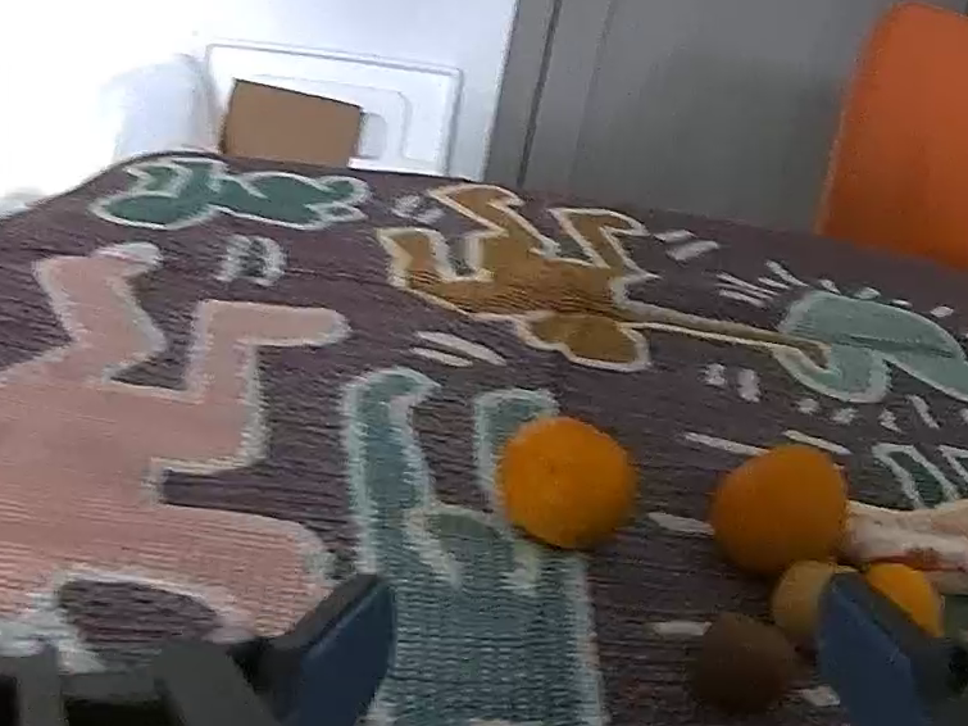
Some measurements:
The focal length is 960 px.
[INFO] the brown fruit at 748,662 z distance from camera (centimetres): 22
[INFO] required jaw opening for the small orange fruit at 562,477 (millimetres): 39
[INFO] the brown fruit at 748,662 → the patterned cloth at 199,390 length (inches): 7
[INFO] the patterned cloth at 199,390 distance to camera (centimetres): 29
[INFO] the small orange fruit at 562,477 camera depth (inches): 10
